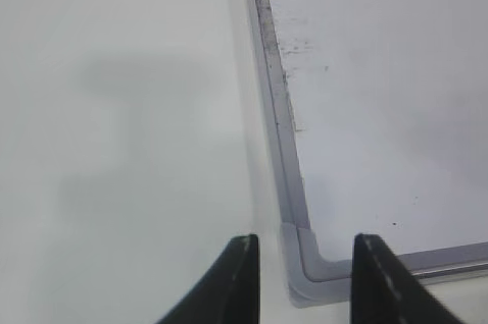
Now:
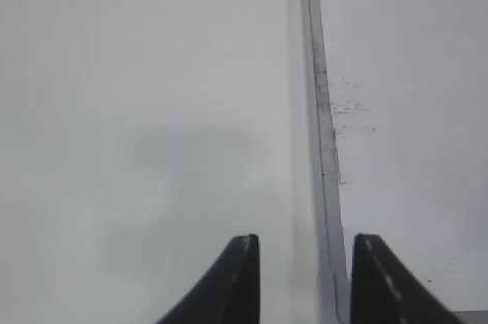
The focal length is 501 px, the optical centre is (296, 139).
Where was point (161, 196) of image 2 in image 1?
[103, 163]
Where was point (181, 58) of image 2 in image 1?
[106, 3]
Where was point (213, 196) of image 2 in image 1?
[161, 157]
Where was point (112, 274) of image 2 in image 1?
[60, 254]
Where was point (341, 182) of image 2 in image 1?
[297, 130]
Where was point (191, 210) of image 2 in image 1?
[138, 176]
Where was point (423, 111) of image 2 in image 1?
[376, 43]
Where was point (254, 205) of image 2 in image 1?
[206, 163]
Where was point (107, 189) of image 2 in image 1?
[41, 161]
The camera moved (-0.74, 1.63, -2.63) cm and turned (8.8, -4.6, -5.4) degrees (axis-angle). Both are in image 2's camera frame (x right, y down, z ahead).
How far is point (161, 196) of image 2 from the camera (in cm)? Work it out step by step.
In image 1: (103, 163)
Lens distortion: small
Without the rotation = (103, 163) rotated by (-8.8, 4.6, 5.4) degrees = (140, 223)
Shift in y = 223 - 196 = 27 px
Pixels from centre = 223 - 139 = 84 px
Depth = (focal length · move down - pixels from centre · move ahead) / shift = (501 · 1.63 - 84 · (-2.63)) / 27 = (816.63 - (-220.92)) / 27 = 1037.55 / 27 = 38.4 cm
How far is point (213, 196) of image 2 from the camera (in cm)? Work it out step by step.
In image 1: (161, 157)
Lens distortion: small
Without the rotation = (161, 157) rotated by (-8.8, 4.6, 5.4) degrees = (197, 223)
Shift in y = 223 - 196 = 27 px
Pixels from centre = 223 - 139 = 84 px
Depth = (focal length · move down - pixels from centre · move ahead) / shift = (501 · 1.63 - 84 · (-2.63)) / 27 = (816.63 - (-220.92)) / 27 = 1037.55 / 27 = 38.4 cm
